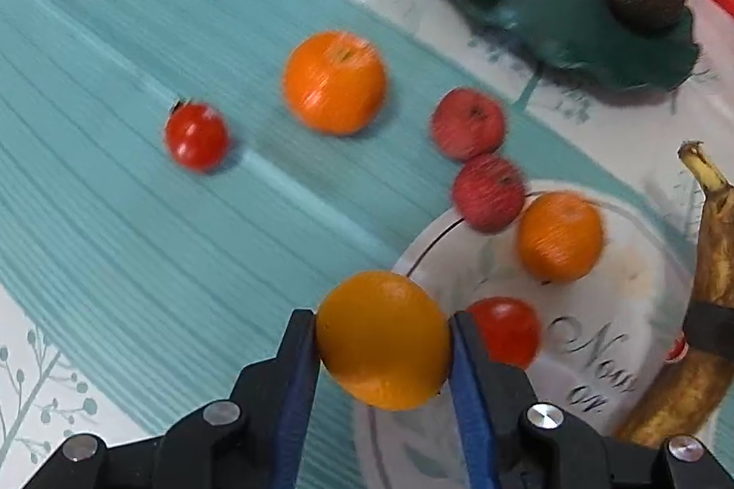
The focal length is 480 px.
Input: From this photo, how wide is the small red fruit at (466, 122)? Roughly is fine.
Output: 0.03 metres
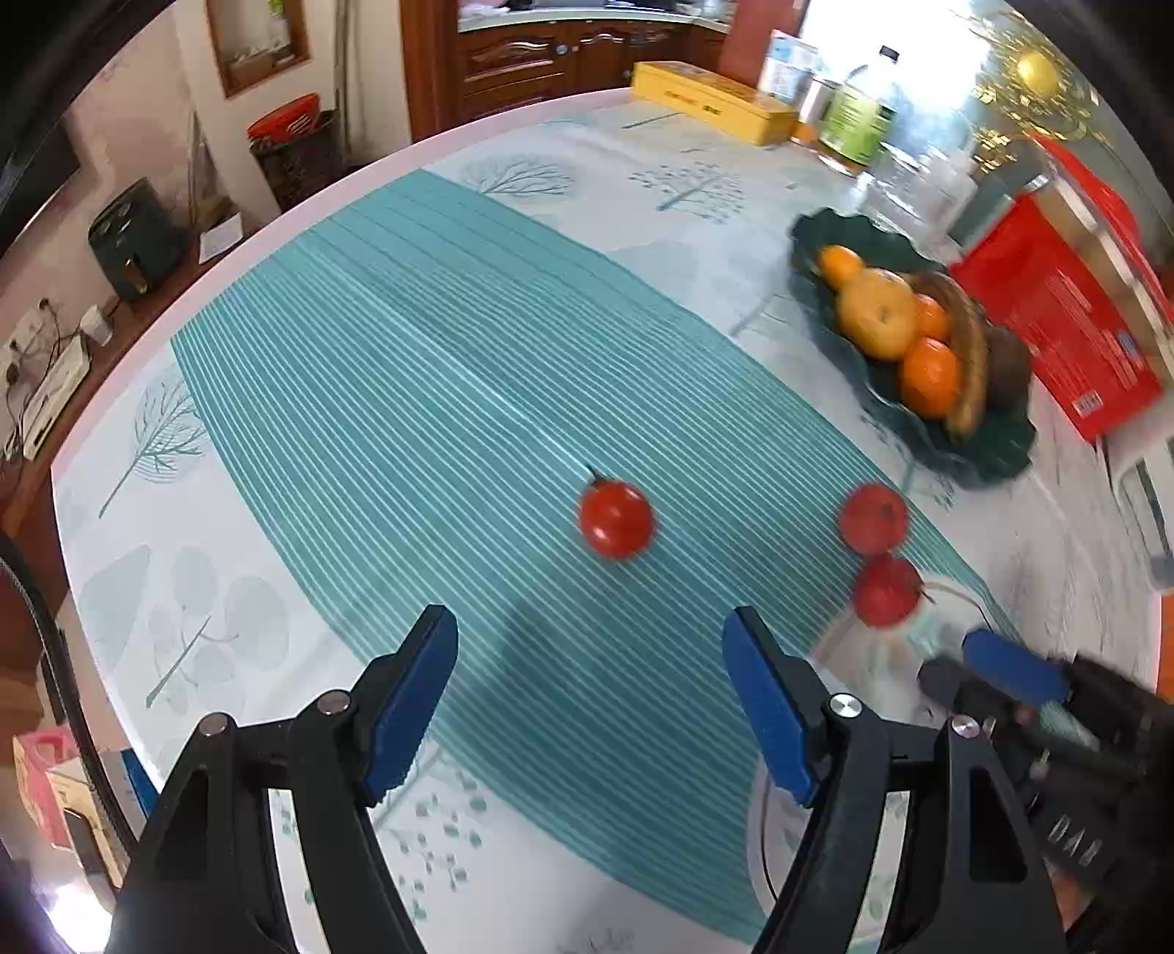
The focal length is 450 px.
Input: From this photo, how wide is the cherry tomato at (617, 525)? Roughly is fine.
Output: 0.03 metres
